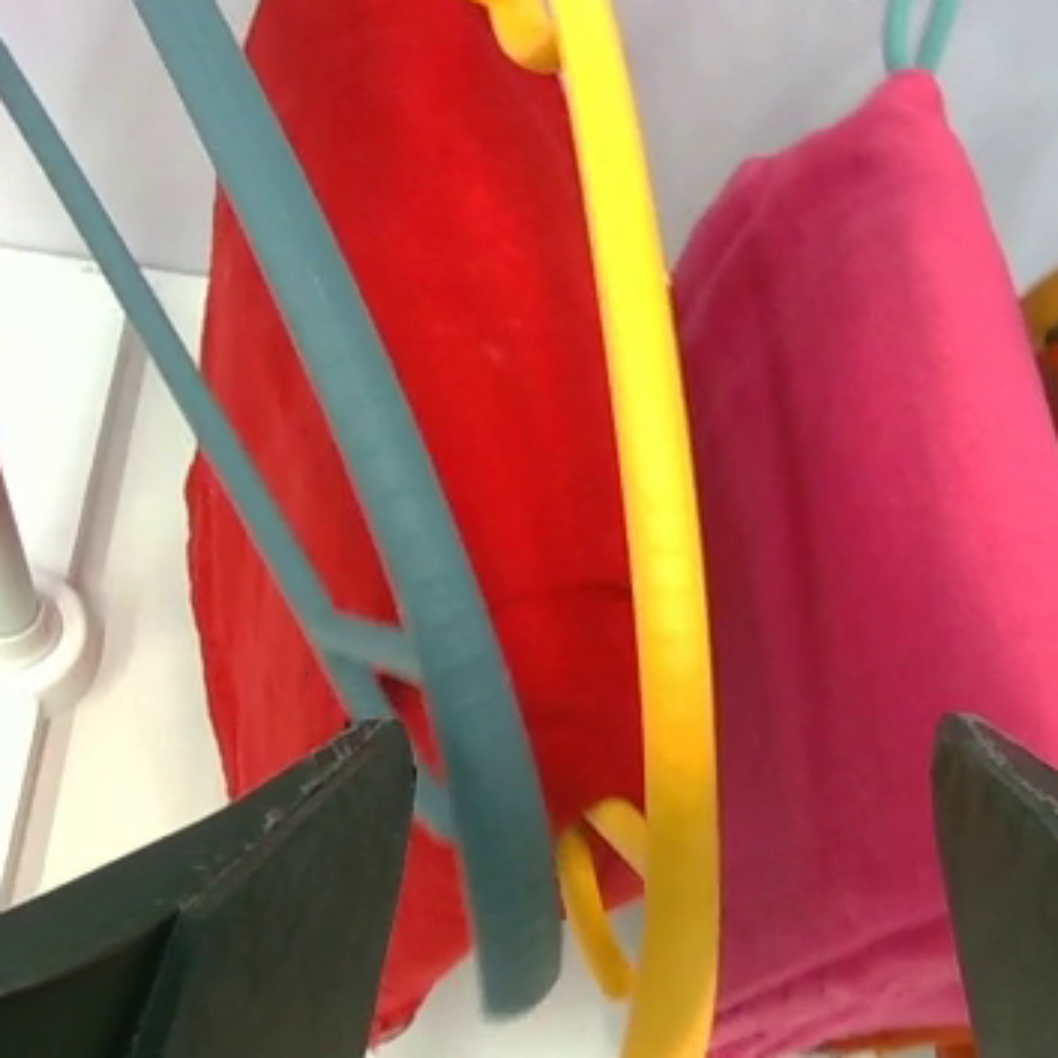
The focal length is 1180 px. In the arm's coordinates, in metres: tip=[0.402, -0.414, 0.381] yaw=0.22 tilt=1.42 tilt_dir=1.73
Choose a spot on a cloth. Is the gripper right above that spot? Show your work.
Cloth: at (436, 148)
Going straight down, the gripper lands at: (571, 854)
Offset right in the image ≈ -0.037 m
Offset up in the image ≈ 0.150 m
Image right, in the arm's axes = (cos(yaw), sin(yaw)) = (cos(0.22), sin(0.22)) = (0.976, 0.218)
Image up, in the arm's axes = (-sin(yaw), cos(yaw)) = (-0.218, 0.976)
Move = offset right × image right + offset up × image up = -0.037 × (0.976, 0.218) + 0.150 × (-0.218, 0.976) = (-0.069, 0.138) m
Target = tip + move = (0.402, -0.414) + (-0.069, 0.138) = (0.333, -0.276) m
Length of the move = √((-0.069)² + 0.138²) = 0.154 m
Lined up (within 0.02 m)? 0.154 ≥ 0.02, so no
